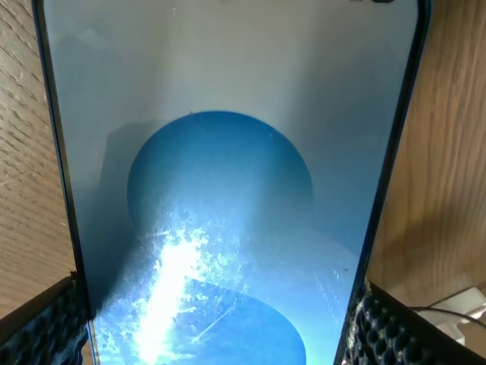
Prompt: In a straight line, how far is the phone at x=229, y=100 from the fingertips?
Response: ~5.7 centimeters

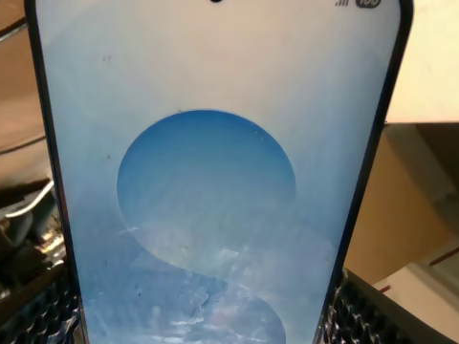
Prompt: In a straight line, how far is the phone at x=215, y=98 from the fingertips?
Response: ~5.7 centimeters

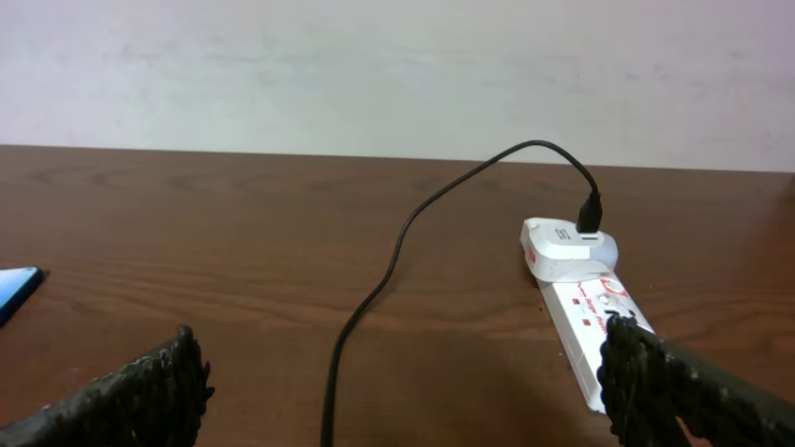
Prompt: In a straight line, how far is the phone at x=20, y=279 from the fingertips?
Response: ~42.2 centimeters

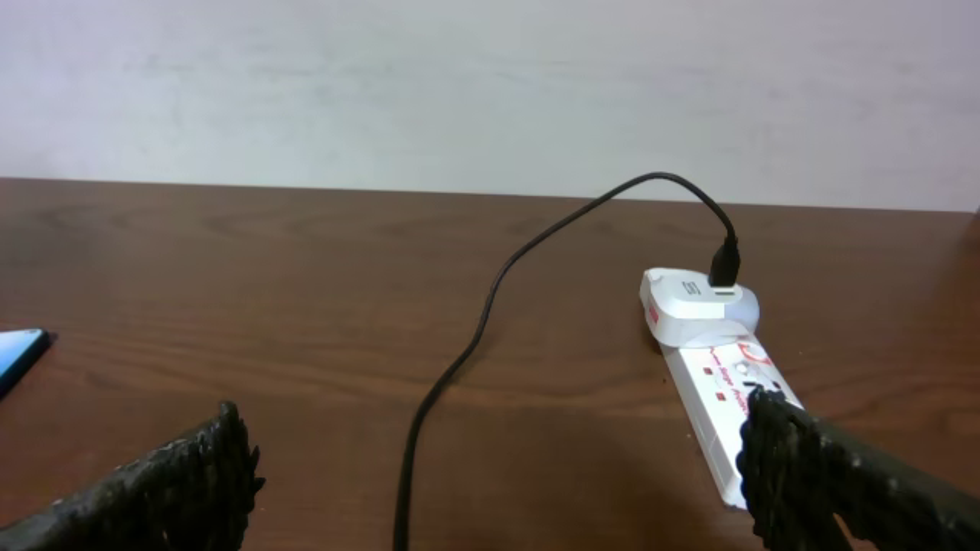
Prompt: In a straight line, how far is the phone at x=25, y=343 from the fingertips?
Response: ~41.9 centimeters

